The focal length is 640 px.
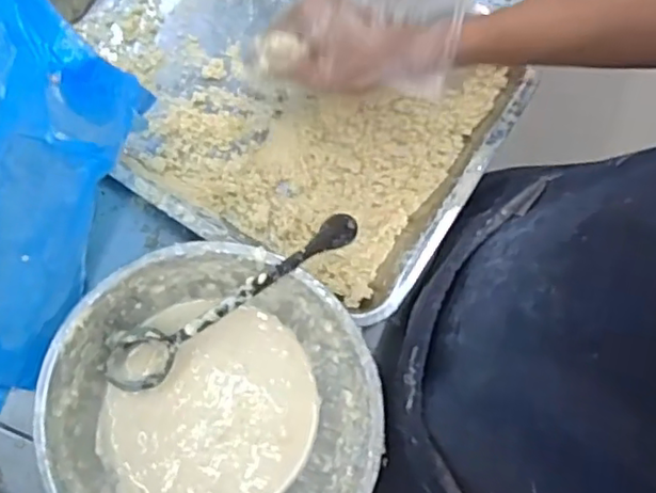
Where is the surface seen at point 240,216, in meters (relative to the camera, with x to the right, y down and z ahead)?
(-0.073, -0.025, 0.522)

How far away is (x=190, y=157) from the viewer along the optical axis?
1.731 feet

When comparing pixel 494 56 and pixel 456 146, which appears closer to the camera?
pixel 494 56

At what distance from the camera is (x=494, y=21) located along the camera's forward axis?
443 millimetres

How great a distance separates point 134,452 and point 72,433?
0.058m

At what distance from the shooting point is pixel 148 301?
47.8cm

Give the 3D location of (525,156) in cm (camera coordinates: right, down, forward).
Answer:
(18.3, -8.6, 63.6)

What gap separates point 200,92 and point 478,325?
1.004 feet

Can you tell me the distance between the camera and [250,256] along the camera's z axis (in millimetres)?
456

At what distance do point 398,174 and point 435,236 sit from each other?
0.067 meters

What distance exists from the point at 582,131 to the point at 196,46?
34.2cm

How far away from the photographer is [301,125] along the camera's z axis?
53.8cm

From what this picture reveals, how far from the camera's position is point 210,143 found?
531 mm

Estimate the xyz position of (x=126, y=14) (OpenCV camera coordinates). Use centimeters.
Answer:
(-17.8, -20.5, 53.8)

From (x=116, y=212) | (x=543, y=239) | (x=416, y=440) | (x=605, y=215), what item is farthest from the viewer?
(x=116, y=212)

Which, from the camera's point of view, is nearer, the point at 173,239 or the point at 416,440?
the point at 416,440

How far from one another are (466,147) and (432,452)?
256 mm

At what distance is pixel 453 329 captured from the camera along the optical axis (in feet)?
1.351

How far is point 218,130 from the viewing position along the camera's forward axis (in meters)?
0.532

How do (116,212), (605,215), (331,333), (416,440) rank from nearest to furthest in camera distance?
1. (605,215)
2. (416,440)
3. (331,333)
4. (116,212)

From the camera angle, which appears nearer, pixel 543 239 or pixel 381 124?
pixel 543 239

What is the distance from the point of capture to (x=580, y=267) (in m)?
0.304

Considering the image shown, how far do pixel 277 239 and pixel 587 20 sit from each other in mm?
264
